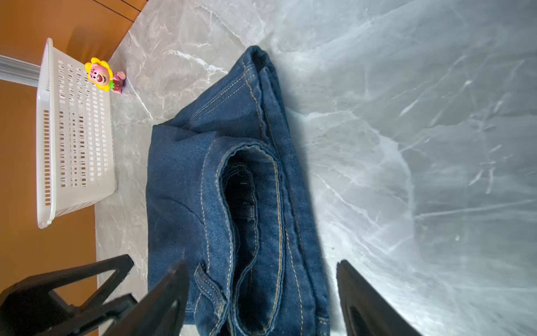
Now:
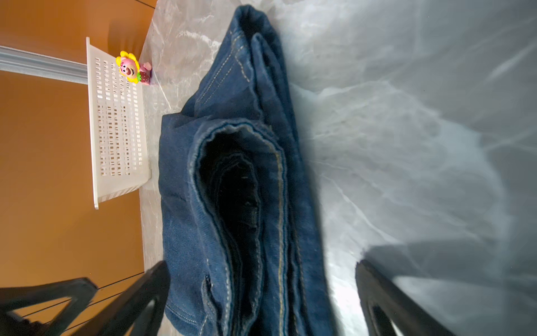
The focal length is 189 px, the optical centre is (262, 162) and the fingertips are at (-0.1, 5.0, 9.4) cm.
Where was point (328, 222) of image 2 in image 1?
[315, 204]
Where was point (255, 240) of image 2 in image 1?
[254, 229]
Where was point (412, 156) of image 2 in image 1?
[366, 156]
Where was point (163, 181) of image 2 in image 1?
[151, 185]
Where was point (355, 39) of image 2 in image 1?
[331, 84]
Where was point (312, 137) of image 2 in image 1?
[302, 145]
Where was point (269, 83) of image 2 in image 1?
[275, 102]
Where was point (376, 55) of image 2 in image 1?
[344, 95]
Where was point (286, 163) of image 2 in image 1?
[281, 169]
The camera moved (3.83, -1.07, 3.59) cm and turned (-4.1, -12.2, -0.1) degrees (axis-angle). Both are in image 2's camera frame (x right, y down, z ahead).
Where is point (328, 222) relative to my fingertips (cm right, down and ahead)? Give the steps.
Match in image 1: (315, 204)
Lens distortion: small
With the camera's turn undone = (315, 204) rotated by (4.1, 12.2, 0.1) degrees = (361, 193)
Disparity in x = 361 - 328 = 33 px
Pixels from centre = 361 - 262 = 99 px
Depth = (focal length * move right - pixels from centre * move ahead) / disparity = (189 * 3.83 - 99 * 3.59) / 33 = (723.87 - 355.41) / 33 = 368.46 / 33 = 11.2 cm
Right of the camera: about 3.9 cm
Down from the camera: about 3.3 cm
From the fingertips = (right, down, depth) - fingertips = (3.9, 3.3, 11.2) - (-0.1, 5.0, 9.4) = (4.0, -1.7, 1.8) cm
Would closing now pinch that exact spot? no
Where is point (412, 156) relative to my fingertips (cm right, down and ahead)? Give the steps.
Match in image 1: (366, 156)
Lens distortion: small, but non-square pixels can throw off triangulation
Depth by eye: about 8.0 cm
Right of the camera = (x - centre x) * depth / focal length = (412 - 262) * 8.0 / 189 = 6.3 cm
Down from the camera = (y - centre y) * depth / focal length = (156 - 162) * 8.0 / 189 = -0.3 cm
From the fingertips = (right, down, depth) - fingertips = (6.3, -0.3, 8.0) - (-0.1, 5.0, 9.4) = (6.4, -5.3, -1.4) cm
Would closing now pinch that exact spot? no
